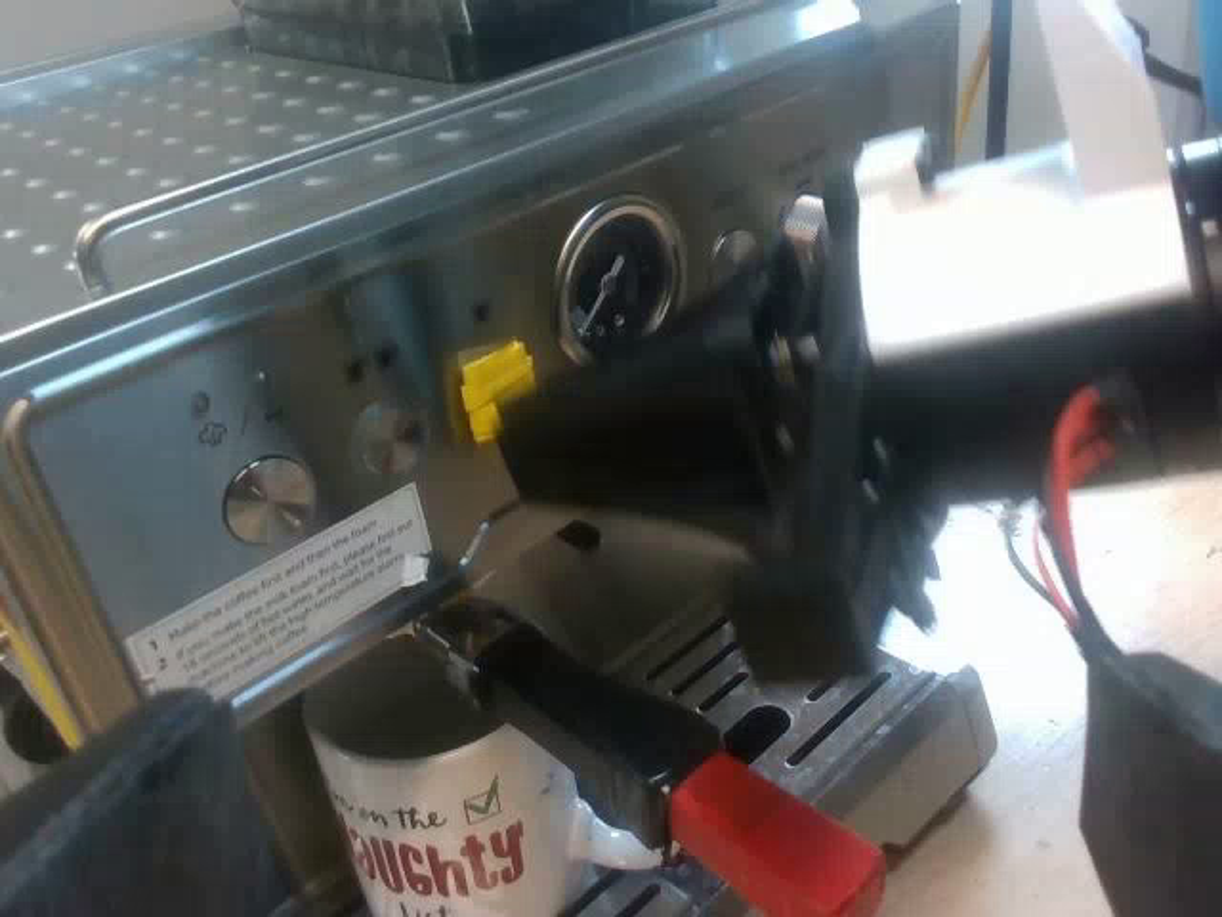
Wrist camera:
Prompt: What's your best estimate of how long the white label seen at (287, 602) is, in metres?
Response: 0.067m end to end.

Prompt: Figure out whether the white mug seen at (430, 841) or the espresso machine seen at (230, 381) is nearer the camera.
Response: The espresso machine is nearer.

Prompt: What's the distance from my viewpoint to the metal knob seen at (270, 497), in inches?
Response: That's 9.3in.

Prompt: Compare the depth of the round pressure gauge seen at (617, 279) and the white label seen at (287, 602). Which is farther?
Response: My answer is the round pressure gauge.

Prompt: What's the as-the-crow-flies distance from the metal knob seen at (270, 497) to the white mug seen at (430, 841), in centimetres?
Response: I'd say 16.3cm.

